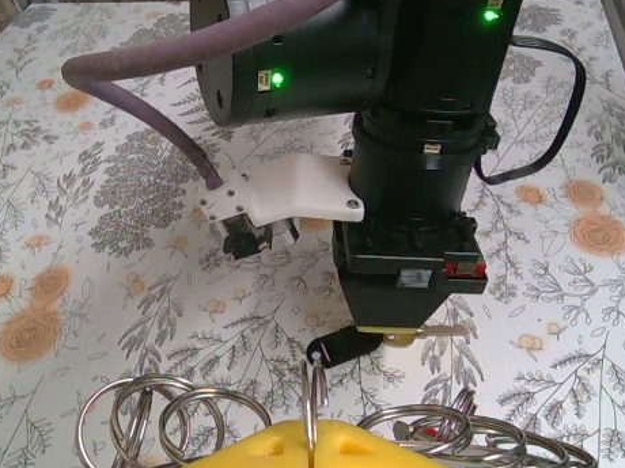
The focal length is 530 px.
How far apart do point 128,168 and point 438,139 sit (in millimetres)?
327

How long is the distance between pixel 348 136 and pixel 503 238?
0.535 ft

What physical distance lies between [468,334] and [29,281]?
0.31 metres

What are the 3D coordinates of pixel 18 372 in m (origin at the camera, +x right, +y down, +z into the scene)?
(-0.192, 0.091, 0.336)

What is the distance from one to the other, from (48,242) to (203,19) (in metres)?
0.29

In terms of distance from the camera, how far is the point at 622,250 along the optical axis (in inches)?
14.24

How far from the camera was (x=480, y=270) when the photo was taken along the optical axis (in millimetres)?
242

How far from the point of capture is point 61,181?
1.509 ft

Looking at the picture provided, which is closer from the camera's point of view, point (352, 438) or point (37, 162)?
point (352, 438)

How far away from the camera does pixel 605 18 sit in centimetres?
55.8

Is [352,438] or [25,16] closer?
[352,438]

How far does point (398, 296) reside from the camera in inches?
10.47

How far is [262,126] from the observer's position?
486mm

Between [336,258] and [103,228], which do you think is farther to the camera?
[103,228]

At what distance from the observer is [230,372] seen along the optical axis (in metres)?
0.32

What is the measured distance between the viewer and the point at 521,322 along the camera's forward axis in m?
0.33

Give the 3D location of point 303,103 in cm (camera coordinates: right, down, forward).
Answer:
(-0.3, -4.6, 18.8)

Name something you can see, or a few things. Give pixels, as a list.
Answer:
- ring (310, 395)
